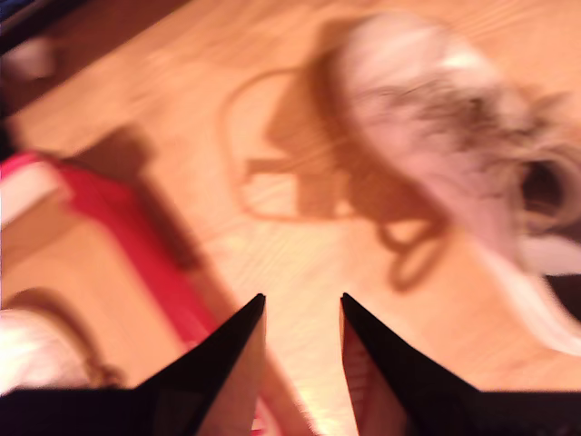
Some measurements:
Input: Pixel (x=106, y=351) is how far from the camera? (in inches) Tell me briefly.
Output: Pixel (x=106, y=351) sits about 12.9 inches away.
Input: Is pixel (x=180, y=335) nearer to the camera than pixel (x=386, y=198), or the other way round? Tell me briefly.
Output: Pixel (x=180, y=335) is closest.
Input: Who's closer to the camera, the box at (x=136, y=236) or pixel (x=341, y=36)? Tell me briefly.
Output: The box at (x=136, y=236) is in front.
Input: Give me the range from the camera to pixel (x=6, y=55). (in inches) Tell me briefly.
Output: The depth is 13.5 inches.
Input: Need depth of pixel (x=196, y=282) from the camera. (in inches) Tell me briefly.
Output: Maybe 12.9 inches.
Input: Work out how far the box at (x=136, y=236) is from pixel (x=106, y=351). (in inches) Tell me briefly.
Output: ~4.6 inches
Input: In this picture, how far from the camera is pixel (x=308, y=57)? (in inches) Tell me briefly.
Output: It's about 13.4 inches away.
